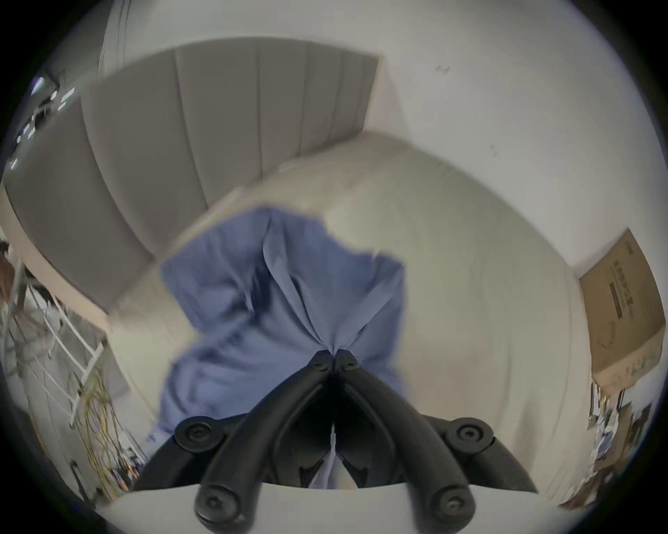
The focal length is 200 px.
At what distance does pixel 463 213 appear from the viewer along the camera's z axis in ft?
1.656

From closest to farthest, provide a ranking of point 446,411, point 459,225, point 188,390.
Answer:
point 188,390, point 446,411, point 459,225

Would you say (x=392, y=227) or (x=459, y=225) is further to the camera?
(x=459, y=225)

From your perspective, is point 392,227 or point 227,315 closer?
point 227,315

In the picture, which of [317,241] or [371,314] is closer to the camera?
[371,314]

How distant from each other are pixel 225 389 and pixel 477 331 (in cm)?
42.4

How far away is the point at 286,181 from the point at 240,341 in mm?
379

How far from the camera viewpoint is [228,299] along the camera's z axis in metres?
0.253

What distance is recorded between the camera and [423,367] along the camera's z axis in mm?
260

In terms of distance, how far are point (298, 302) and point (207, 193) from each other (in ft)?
1.006

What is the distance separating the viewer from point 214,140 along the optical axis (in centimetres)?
27.9

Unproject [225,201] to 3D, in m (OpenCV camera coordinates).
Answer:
(-0.248, -0.152, 0.392)

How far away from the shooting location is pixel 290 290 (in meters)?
0.276

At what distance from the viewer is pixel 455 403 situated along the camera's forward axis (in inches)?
8.96

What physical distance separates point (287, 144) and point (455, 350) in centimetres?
61.0

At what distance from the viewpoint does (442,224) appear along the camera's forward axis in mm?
451

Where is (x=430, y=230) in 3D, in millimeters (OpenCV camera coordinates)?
(228, -88, 428)

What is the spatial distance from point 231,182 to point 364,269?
35.0 cm

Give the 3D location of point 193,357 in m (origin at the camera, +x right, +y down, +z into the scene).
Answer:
(-0.189, 0.121, 0.203)

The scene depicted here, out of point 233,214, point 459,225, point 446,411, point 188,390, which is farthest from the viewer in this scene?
point 459,225

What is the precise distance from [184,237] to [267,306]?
0.250m

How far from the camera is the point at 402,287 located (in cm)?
33.0

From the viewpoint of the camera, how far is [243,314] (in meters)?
0.249
